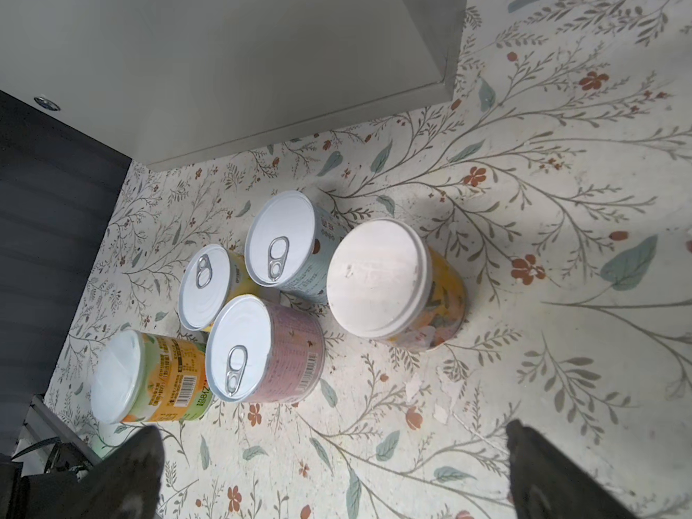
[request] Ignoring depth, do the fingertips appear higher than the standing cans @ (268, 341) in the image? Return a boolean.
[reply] False.
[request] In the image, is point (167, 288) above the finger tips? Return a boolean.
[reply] True.
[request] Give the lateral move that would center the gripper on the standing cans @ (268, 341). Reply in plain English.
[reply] For the fingers to line up with the standing cans @ (268, 341), the hand should shift 4.7 cm to the left.
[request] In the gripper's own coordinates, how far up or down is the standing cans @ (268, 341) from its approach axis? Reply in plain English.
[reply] The gripper's vertical error to the standing cans @ (268, 341), expressed in its own frame, is 8.0 cm down.
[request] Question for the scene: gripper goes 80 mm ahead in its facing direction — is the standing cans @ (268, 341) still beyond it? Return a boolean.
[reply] true
